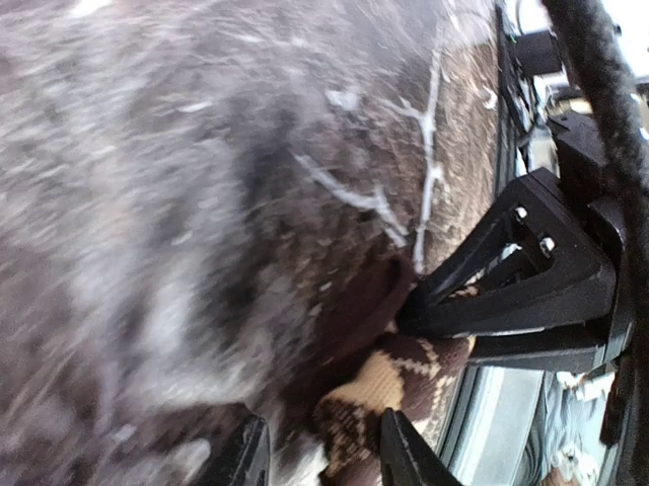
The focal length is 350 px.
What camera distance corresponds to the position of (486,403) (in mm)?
257

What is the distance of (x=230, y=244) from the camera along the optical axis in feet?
0.30

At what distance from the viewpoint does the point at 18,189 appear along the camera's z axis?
53mm

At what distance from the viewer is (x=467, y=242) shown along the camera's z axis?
0.13 m

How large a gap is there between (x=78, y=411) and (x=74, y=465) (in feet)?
0.05

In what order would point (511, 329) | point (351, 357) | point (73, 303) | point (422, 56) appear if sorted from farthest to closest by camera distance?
1. point (422, 56)
2. point (351, 357)
3. point (511, 329)
4. point (73, 303)

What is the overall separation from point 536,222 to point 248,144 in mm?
101

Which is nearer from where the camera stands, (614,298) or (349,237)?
(614,298)

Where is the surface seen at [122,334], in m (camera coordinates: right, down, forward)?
(-0.044, 0.021, 0.069)

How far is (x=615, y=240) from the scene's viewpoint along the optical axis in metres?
0.07

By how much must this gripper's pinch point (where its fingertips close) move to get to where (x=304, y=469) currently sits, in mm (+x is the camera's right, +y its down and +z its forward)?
(-6, 31, 20)

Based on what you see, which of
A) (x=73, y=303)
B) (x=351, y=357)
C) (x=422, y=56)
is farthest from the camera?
(x=422, y=56)

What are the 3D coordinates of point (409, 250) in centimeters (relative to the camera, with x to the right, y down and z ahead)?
(4.3, 0.3, 15.8)

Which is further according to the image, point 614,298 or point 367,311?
point 367,311

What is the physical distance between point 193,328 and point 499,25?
49.1 cm

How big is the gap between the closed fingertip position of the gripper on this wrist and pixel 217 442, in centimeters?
3.1

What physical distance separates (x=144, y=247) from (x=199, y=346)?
0.095ft

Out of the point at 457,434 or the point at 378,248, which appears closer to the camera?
the point at 378,248

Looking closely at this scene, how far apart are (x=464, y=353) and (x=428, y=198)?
86 millimetres

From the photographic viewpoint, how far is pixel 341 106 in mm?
123

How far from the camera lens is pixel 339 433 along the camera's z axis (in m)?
0.10

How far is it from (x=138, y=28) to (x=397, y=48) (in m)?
0.13

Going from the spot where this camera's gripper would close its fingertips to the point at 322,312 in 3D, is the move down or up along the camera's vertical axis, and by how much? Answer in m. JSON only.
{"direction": "up", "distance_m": 0.029}

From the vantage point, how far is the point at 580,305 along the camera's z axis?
8.3 centimetres

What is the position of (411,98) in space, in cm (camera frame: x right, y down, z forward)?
(4.8, -7.4, 16.3)

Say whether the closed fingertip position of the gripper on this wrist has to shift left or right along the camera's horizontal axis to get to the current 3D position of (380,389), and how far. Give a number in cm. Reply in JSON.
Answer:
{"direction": "right", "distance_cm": 1.7}

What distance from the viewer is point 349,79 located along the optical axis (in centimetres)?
12.8
